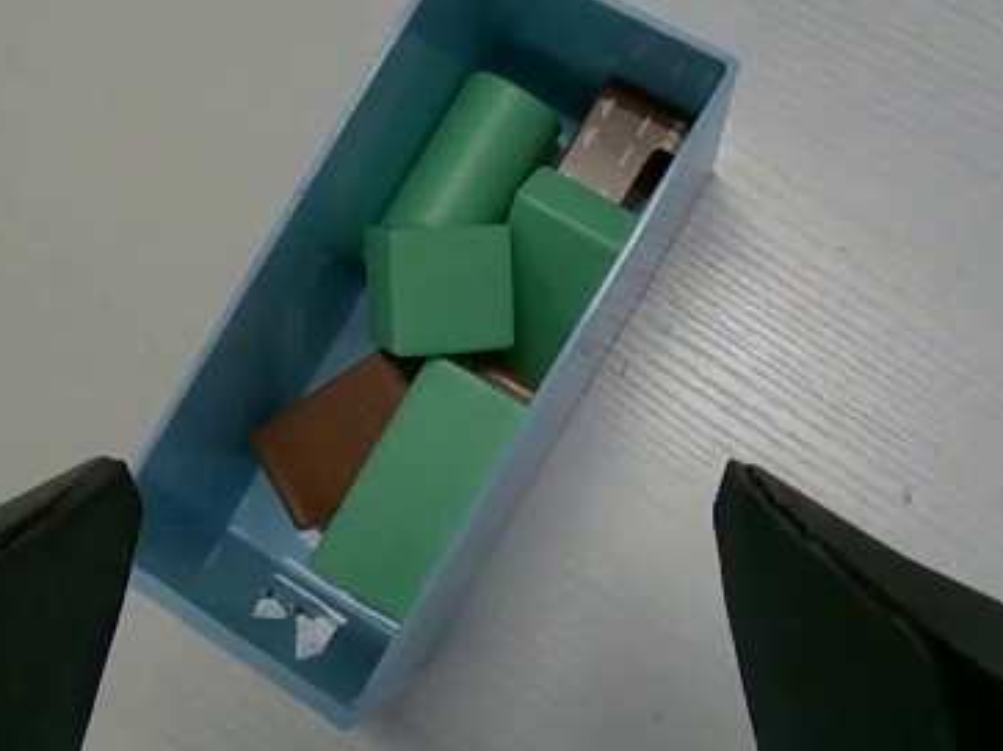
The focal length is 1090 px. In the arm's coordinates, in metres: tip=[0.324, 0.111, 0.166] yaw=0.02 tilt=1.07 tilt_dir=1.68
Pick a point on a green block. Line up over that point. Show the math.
Green block: pixel (410, 498)
Spot straight below the gripper: (537, 526)
Gap right in the image ≈ -0.025 m
Gap up in the image ≈ 0.005 m
Image right, in the arm's axes = (cos(yaw), sin(yaw)) = (cos(0.02), sin(0.02)) = (1.000, 0.020)
Image up, in the arm's axes = (-sin(yaw), cos(yaw)) = (-0.020, 1.000)
Move = gap right · image right + gap up · image up = -0.025 · (1.000, 0.020) + 0.005 · (-0.020, 1.000) = (-0.025, 0.005) m
New position = tip + move = (0.324, 0.111) + (-0.025, 0.005) = (0.299, 0.116) m
Length of the move = √((-0.025)² + 0.005²) = 0.025 m
Lined up to begin with (within 0.02 m)? 0.025 ≥ 0.02, so no
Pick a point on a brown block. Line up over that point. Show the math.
Brown block: pixel (313, 448)
Spot straight below the gripper: (537, 526)
Gap right in the image ≈ -0.055 m
Gap up in the image ≈ 0.019 m
Image right, in the arm's axes = (cos(yaw), sin(yaw)) = (cos(0.02), sin(0.02)) = (1.000, 0.020)
Image up, in the arm's axes = (-sin(yaw), cos(yaw)) = (-0.020, 1.000)
Move = gap right · image right + gap up · image up = -0.055 · (1.000, 0.020) + 0.019 · (-0.020, 1.000) = (-0.055, 0.018) m
New position = tip + move = (0.324, 0.111) + (-0.055, 0.018) = (0.269, 0.129) m
Length of the move = √((-0.055)² + 0.018²) = 0.058 m
Lined up to begin with (within 0.02 m)? 0.058 ≥ 0.02, so no
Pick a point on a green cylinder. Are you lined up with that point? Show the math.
Green cylinder: pixel (498, 131)
Spot straight below the gripper: (537, 526)
Gap right in the image ≈ -0.006 m
Gap up in the image ≈ 0.101 m
Image right, in the arm's axes = (cos(yaw), sin(yaw)) = (cos(0.02), sin(0.02)) = (1.000, 0.020)
Image up, in the arm's axes = (-sin(yaw), cos(yaw)) = (-0.020, 1.000)
Move = gap right · image right + gap up · image up = -0.006 · (1.000, 0.020) + 0.101 · (-0.020, 1.000) = (-0.008, 0.101) m
New position = tip + move = (0.324, 0.111) + (-0.008, 0.101) = (0.316, 0.212) m
Length of the move = √((-0.008)² + 0.101²) = 0.101 m
Lined up (within 0.02 m)? 0.101 ≥ 0.02, so no
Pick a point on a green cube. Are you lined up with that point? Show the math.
Green cube: pixel (570, 236)
Spot straight below the gripper: (537, 526)
Gap right in the image ≈ 0.014 m
Gap up in the image ≈ 0.065 m
Image right, in the arm's axes = (cos(yaw), sin(yaw)) = (cos(0.02), sin(0.02)) = (1.000, 0.020)
Image up, in the arm's axes = (-sin(yaw), cos(yaw)) = (-0.020, 1.000)
Move = gap right · image right + gap up · image up = 0.014 · (1.000, 0.020) + 0.065 · (-0.020, 1.000) = (0.013, 0.065) m
New position = tip + move = (0.324, 0.111) + (0.013, 0.065) = (0.337, 0.176) m
Length of the move = √(0.013² + 0.065²) = 0.066 m
Lined up (within 0.02 m)? 0.066 ≥ 0.02, so no
